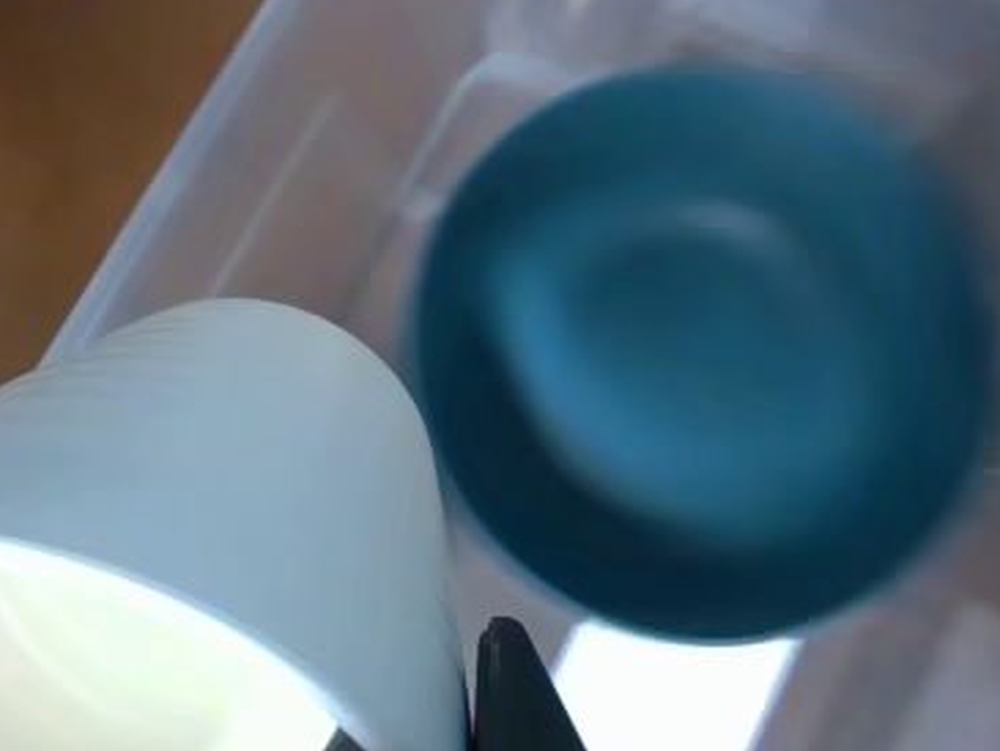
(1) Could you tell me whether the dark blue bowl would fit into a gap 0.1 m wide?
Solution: no
